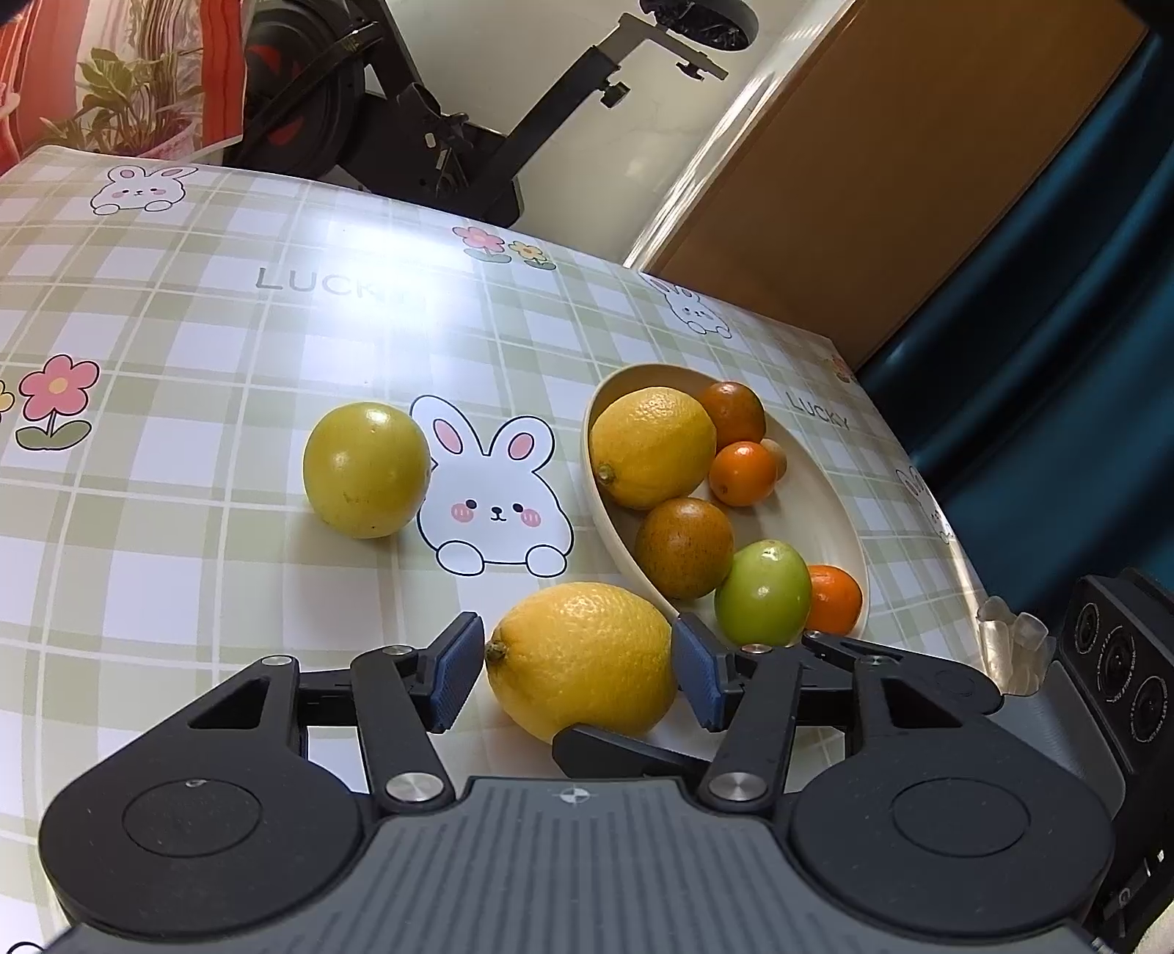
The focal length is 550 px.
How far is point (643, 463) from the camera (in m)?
0.226
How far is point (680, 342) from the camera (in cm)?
41.0
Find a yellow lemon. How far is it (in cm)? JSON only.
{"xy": [582, 660], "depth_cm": 14.7}
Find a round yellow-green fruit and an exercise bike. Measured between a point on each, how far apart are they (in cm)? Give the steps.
Round yellow-green fruit: pixel (366, 470), depth ≈ 16.5 cm
Exercise bike: pixel (439, 132), depth ≈ 66.9 cm
Difference across the image ≈ 54.7 cm
Depth difference = 66.9 - 16.5 = 50.4 cm
Straight-line distance = √(difference across the image² + depth difference²) = √(54.7² + 50.4²) = 74.4 cm
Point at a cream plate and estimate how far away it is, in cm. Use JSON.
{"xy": [805, 516], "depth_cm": 33.1}
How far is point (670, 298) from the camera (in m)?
0.458
